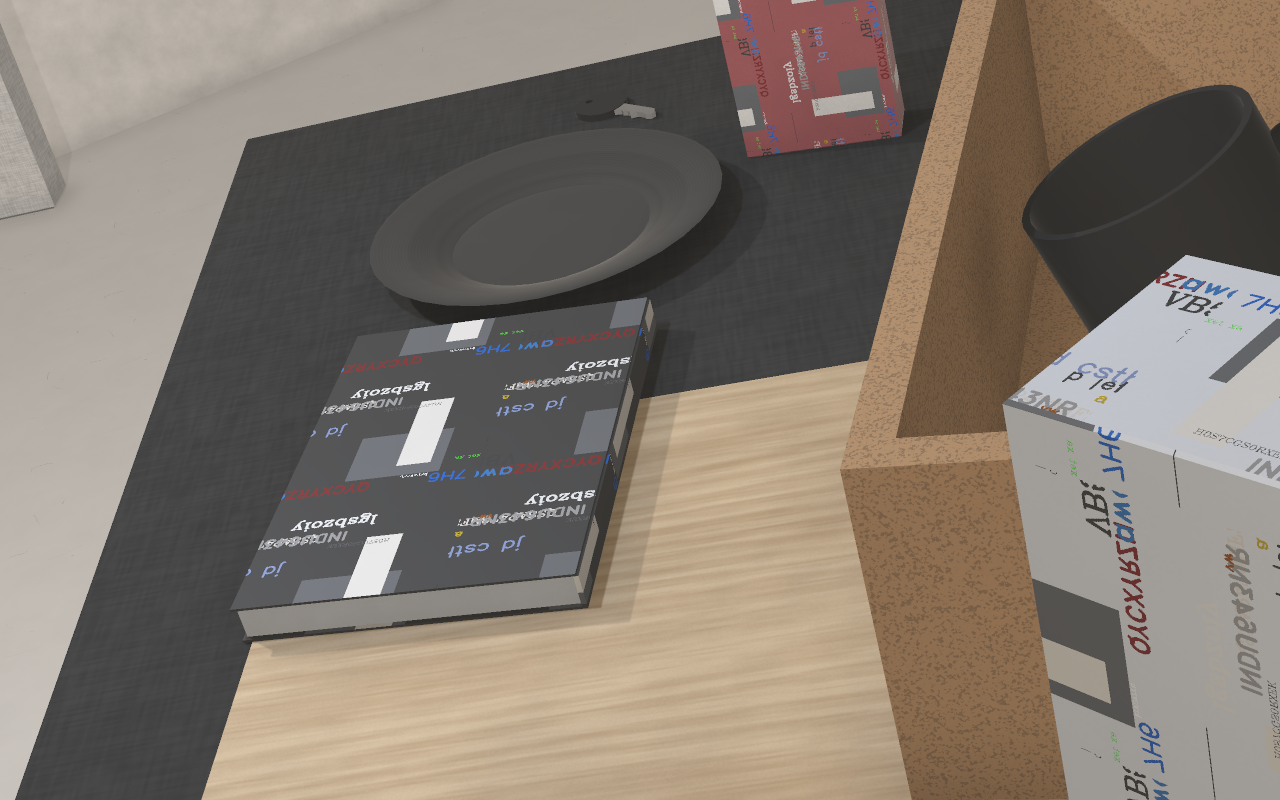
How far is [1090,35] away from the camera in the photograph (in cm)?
90.6

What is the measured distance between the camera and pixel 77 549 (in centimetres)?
222.4

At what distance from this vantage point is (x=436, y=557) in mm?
780

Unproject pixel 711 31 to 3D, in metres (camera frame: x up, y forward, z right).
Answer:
(0.514, 3.022, 0.100)

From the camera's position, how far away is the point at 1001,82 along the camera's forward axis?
32.37 inches

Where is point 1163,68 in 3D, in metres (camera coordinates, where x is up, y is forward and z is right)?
(0.139, 0.907, 0.219)

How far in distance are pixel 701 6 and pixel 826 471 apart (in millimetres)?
2388

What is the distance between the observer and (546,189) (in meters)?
1.05

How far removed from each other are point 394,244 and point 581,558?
0.30 metres

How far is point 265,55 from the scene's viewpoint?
3282 millimetres

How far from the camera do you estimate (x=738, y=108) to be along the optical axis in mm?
1026

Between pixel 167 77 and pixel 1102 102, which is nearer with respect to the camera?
pixel 1102 102

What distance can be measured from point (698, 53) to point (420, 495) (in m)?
0.43

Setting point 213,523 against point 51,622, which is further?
point 51,622

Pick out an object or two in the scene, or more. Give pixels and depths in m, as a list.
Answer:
- book (456, 476): 0.824 m

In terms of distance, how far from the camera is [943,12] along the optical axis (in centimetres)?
113.6

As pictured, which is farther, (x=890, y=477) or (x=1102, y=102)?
(x=1102, y=102)

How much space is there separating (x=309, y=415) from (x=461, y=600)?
186 mm
